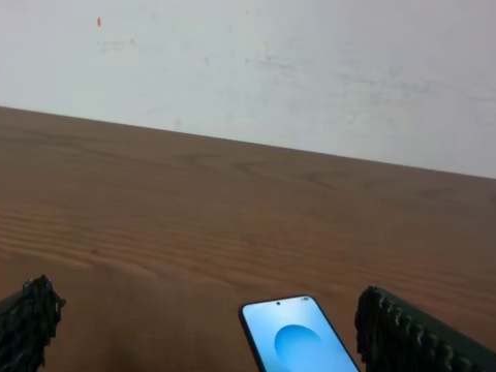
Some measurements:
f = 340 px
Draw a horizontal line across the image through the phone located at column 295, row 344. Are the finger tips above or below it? Above.
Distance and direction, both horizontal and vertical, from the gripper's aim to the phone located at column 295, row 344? Right 7.1 cm; down 16.0 cm.
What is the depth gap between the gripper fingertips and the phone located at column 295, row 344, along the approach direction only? 11.4 cm.
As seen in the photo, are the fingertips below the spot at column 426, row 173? Yes.
